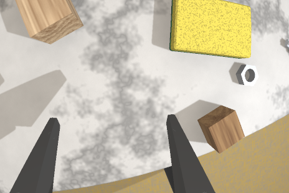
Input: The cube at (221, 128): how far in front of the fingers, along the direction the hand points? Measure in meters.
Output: 0.029
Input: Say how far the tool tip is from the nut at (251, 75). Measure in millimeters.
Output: 204
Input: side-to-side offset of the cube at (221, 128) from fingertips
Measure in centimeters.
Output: 11.8 to the right
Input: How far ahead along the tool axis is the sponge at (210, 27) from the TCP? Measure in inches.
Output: 4.4
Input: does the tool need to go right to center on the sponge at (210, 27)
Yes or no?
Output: Yes.
